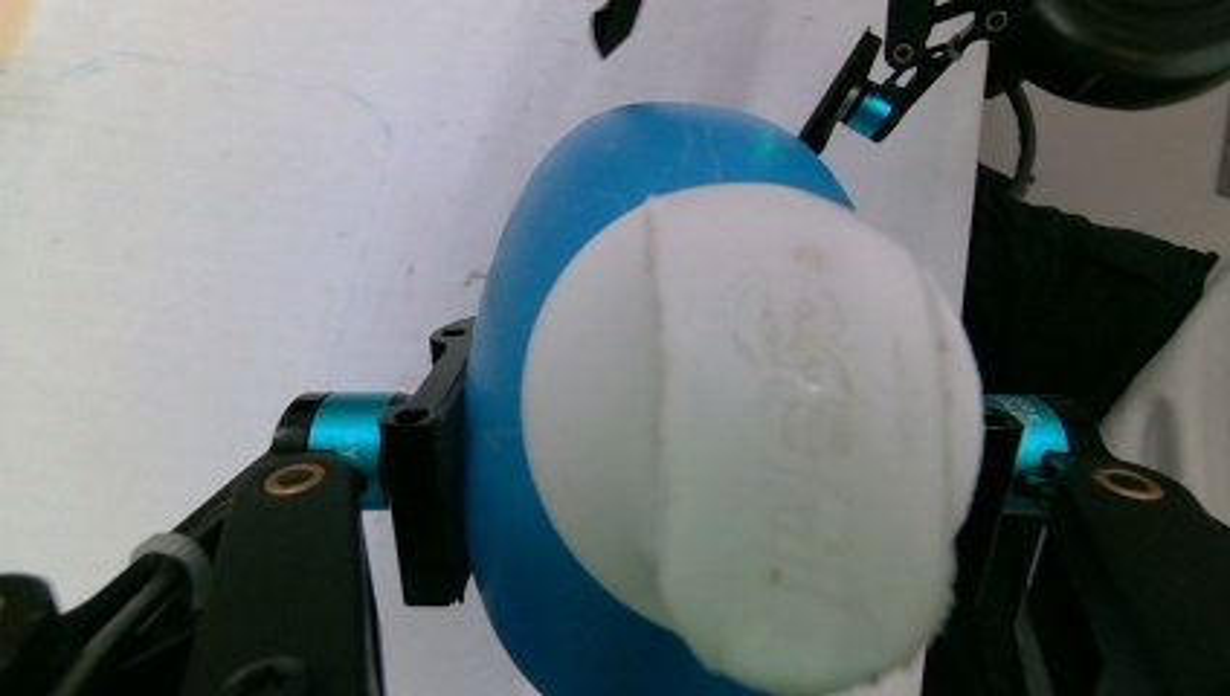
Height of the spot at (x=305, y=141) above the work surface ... 0.0 centimetres.
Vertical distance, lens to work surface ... 30.5 centimetres.
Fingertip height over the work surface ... 19.1 centimetres.
